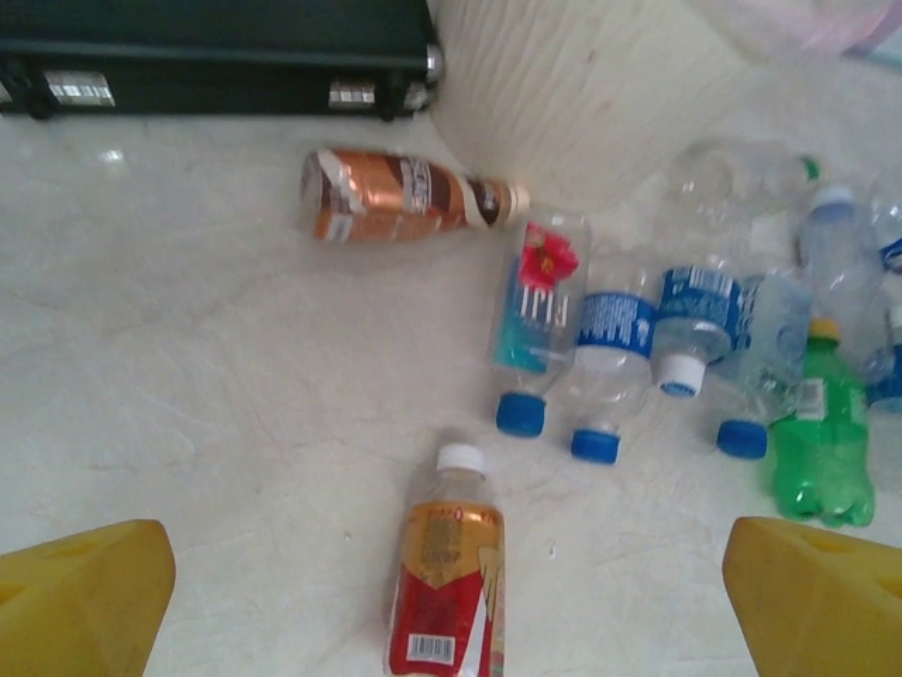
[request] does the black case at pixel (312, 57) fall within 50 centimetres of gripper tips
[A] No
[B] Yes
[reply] [B]
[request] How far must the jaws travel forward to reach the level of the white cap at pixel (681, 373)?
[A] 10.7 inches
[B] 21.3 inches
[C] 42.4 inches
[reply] [A]
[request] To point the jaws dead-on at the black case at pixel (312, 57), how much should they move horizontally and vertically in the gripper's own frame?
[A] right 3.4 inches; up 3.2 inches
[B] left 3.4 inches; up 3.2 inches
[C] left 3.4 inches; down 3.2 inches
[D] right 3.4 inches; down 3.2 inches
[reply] [B]
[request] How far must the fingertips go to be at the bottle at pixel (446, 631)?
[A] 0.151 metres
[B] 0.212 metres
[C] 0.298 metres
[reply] [B]
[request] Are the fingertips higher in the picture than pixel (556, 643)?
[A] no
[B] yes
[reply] [B]
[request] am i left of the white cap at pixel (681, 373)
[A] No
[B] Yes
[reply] [B]
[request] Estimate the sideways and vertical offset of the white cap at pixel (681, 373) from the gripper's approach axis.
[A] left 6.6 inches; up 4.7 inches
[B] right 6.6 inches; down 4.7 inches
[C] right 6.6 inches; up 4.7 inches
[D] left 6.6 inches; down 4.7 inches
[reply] [B]
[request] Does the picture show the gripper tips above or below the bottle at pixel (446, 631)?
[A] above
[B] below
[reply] [A]
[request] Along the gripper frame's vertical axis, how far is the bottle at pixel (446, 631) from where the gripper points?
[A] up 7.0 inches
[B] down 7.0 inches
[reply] [B]
